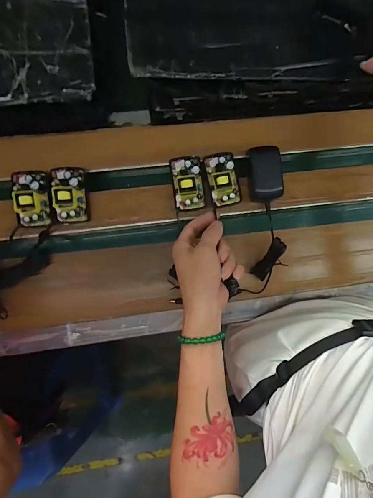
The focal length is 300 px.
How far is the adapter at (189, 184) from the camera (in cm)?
40.5
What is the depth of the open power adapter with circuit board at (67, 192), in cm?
38.9
